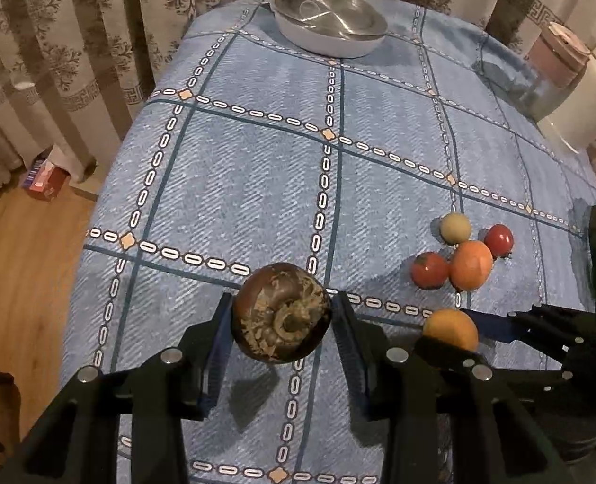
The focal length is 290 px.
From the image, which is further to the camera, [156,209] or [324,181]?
[324,181]

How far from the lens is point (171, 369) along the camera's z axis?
0.240 ft

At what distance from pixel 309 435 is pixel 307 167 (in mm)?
192

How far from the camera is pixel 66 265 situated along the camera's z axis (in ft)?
2.654

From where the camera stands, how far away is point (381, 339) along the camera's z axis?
0.089 m

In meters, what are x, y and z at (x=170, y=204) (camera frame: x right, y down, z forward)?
(-0.088, -0.026, 0.187)

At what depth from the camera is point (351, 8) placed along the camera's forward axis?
29.1cm

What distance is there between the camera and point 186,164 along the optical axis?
0.647 ft

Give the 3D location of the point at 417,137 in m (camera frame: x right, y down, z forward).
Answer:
(0.121, -0.102, 0.260)

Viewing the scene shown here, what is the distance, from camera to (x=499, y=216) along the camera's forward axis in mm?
249

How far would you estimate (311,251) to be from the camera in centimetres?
20.3

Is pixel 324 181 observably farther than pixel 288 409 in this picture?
Yes

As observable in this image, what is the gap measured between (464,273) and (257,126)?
199mm

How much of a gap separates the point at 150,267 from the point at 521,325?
254 mm

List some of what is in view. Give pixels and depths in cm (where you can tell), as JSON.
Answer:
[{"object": "white container", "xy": [590, 102]}, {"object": "pink lid", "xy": [556, 60]}, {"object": "dark brown mangosteen", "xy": [281, 311], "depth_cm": 10.9}]

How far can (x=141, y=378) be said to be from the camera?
6.7 cm

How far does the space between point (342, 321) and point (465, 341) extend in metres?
0.125

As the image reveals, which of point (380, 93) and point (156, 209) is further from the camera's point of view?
point (380, 93)
